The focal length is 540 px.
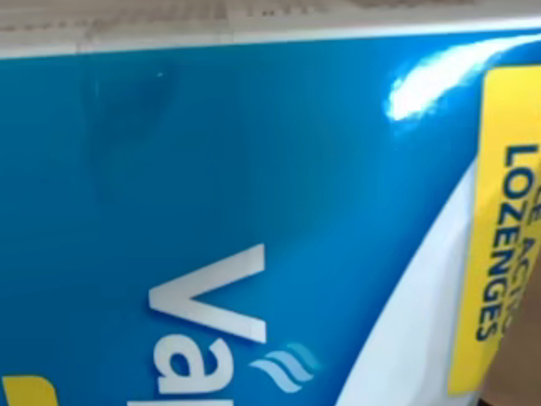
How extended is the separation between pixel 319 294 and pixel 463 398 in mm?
24

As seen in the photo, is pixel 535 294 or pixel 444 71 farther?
pixel 535 294

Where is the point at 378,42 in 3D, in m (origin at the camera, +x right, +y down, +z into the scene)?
(0.009, -0.014, 0.048)

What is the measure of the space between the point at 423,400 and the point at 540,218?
0.079 ft

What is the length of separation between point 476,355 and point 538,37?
3.5 centimetres

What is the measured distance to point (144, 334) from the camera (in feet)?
0.186

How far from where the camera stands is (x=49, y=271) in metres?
0.052

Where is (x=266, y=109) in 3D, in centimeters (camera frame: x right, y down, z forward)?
(-0.1, -0.8, 4.9)

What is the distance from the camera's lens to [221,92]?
0.048 metres

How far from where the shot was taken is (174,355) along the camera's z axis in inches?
2.28

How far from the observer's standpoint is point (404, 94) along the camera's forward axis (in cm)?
5.0

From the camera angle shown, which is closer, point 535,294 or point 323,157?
point 323,157

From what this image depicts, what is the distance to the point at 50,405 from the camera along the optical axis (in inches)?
2.32

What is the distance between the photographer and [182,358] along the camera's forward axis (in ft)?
0.191

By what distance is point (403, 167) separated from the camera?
5.3cm

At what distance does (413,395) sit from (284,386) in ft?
0.049

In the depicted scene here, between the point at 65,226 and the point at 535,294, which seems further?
the point at 535,294

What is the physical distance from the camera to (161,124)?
1.89 inches

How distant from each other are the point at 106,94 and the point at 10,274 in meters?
0.021

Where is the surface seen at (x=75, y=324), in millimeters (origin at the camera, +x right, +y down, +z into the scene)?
(-20, 13, 55)

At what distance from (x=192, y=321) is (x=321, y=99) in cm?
2.6
